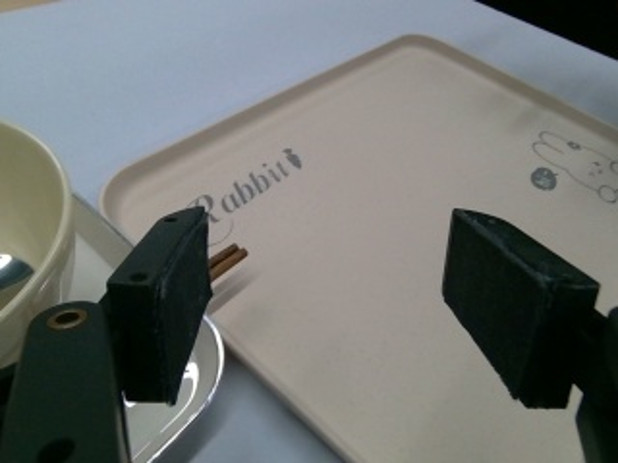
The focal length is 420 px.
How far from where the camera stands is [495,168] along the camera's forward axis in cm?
32.1

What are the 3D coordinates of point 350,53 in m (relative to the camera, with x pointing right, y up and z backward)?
(0.039, 0.171, -0.403)

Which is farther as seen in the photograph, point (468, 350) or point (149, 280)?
point (468, 350)

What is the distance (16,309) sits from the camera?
109mm

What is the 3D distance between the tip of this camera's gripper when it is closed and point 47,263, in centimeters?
8.1

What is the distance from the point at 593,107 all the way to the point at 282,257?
1.235ft

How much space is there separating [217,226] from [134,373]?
0.156 meters

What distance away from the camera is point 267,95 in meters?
0.327

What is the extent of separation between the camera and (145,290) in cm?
6.9

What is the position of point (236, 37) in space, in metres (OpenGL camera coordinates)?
(-0.067, 0.178, -0.381)

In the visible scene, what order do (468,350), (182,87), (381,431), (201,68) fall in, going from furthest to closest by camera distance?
(201,68), (182,87), (468,350), (381,431)

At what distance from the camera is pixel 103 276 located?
19.3 cm

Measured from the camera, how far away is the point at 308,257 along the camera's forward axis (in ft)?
0.739

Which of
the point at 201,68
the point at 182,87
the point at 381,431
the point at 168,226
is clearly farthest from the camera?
the point at 201,68

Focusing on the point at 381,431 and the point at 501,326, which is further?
the point at 381,431

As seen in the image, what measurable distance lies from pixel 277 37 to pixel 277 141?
165mm

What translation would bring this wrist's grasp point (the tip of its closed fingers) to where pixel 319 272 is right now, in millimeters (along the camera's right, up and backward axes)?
(2, -20, -109)

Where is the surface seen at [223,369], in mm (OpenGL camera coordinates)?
(-37, -59, -178)

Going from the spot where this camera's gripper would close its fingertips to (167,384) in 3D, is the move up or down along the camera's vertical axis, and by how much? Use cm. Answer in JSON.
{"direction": "down", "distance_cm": 2.6}

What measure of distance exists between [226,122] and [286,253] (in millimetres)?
106

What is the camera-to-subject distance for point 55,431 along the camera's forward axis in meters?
0.048

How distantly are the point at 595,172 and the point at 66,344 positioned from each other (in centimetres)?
39.3

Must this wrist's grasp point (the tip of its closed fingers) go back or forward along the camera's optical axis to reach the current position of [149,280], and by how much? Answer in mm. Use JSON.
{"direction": "back", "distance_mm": 42}

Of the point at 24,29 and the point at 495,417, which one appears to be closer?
the point at 495,417

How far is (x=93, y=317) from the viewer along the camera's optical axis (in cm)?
6.9

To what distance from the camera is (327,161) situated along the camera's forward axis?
284 mm

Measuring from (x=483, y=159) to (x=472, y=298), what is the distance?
0.261m
